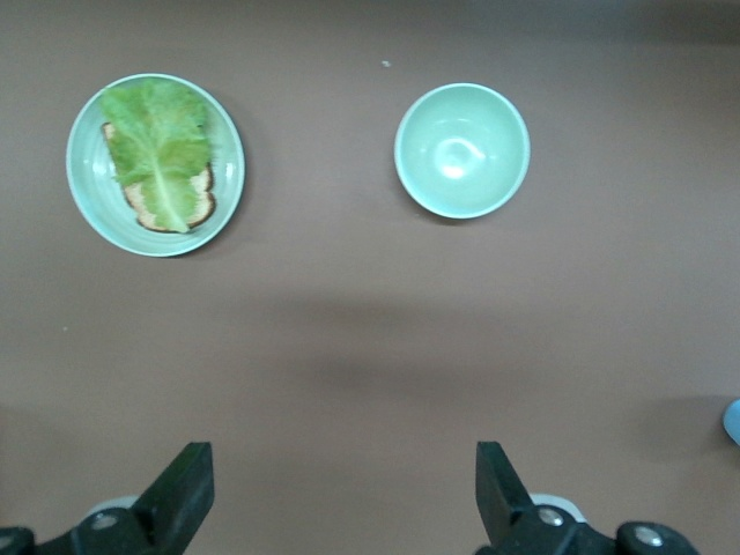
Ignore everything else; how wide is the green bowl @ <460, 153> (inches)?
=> Approximately 5.4in.
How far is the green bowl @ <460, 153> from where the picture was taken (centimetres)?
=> Its depth is about 49.3cm.
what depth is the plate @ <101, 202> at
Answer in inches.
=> That's 20.2in.
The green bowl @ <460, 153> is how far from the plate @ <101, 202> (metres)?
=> I get 0.413m.
